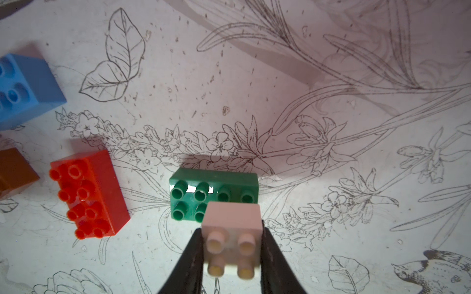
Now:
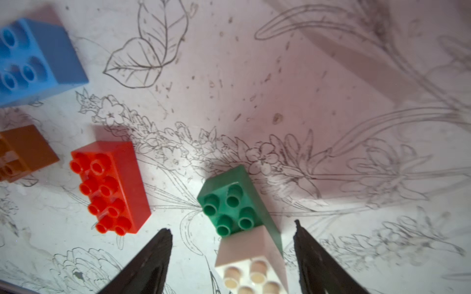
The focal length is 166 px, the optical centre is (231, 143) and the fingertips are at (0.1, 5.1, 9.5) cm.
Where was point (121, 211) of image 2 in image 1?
[98, 213]
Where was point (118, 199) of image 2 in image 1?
[96, 202]
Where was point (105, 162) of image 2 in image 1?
[82, 166]
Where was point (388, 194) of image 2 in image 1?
[325, 161]
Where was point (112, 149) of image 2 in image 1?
[89, 155]
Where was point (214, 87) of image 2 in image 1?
[172, 92]
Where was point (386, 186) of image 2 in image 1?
[322, 154]
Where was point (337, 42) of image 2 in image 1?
[256, 47]
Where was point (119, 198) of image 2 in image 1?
[97, 201]
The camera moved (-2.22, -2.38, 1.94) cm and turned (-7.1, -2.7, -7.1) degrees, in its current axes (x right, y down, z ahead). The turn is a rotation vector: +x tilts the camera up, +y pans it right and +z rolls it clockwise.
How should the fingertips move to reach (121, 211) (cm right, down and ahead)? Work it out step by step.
Match in image 1: (98, 213)
Lens distortion: small
With the camera's turn undone = (98, 213) rotated by (7.1, 2.7, 7.1) degrees = (109, 173)
Disparity in y = 173 - 211 = -38 px
Pixels from centre = 173 - 143 = 30 px
Depth = (focal length × move down - pixels from centre × move ahead) / disparity = (166 × (-2.38) - 30 × 1.94) / (-38) = (-395.08 - 58.2) / (-38) = -453.28 / (-38) = 11.9 cm
Right of the camera ≈ -7.9 cm
Down from the camera ≈ 4.5 cm
From the fingertips = (right, down, depth) - fingertips = (-7.9, 4.5, 11.9) - (0.1, 5.1, 9.5) = (-8.0, -0.6, 2.4) cm
Is that point where the fingertips would close? no
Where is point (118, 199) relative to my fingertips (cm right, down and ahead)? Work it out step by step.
Match in image 1: (96, 202)
Lens distortion: small
With the camera's turn undone = (96, 202) rotated by (7.1, 2.7, 7.1) degrees = (108, 163)
Disparity in y = 163 - 199 = -36 px
Pixels from centre = 163 - 143 = 20 px
Depth = (focal length × move down - pixels from centre × move ahead) / disparity = (166 × (-2.38) - 20 × 1.94) / (-36) = (-395.08 - 38.8) / (-36) = -433.88 / (-36) = 12.1 cm
Right of the camera ≈ -8.3 cm
Down from the camera ≈ 3.8 cm
From the fingertips = (right, down, depth) - fingertips = (-8.3, 3.8, 12.1) - (0.1, 5.1, 9.5) = (-8.4, -1.3, 2.6) cm
Is that point where the fingertips would close? no
